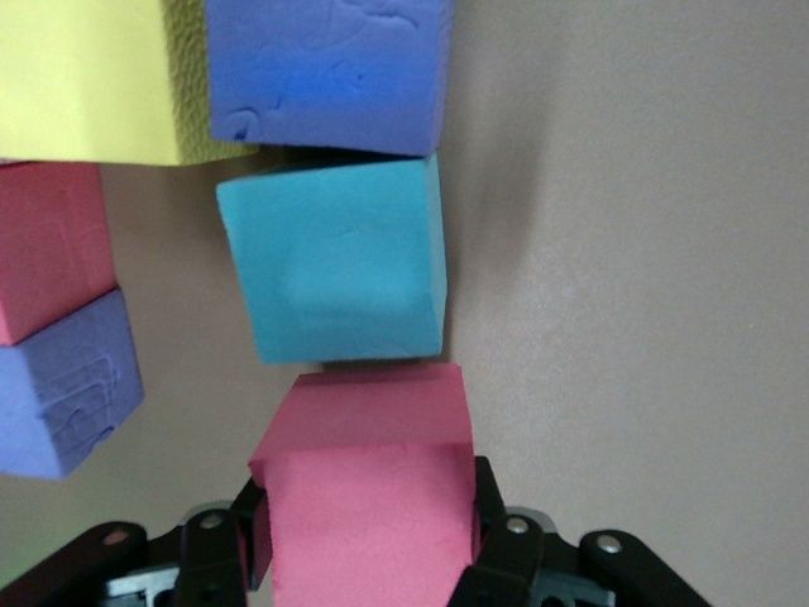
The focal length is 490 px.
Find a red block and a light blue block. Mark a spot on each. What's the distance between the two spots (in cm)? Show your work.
Red block: at (363, 460), depth ≈ 12.5 cm
Light blue block: at (338, 245), depth ≈ 14.2 cm
Offset in the image plane ≈ 5.8 cm
Depth offset = 14.2 - 12.5 = 1.7 cm
Distance = √(offset in the image plane² + depth offset²) = √(5.8² + 1.7²) = 6.0 cm
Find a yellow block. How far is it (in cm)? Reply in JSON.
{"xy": [105, 76], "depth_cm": 13.4}
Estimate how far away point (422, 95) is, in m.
0.125
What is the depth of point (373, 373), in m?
0.179
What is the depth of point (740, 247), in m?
0.185
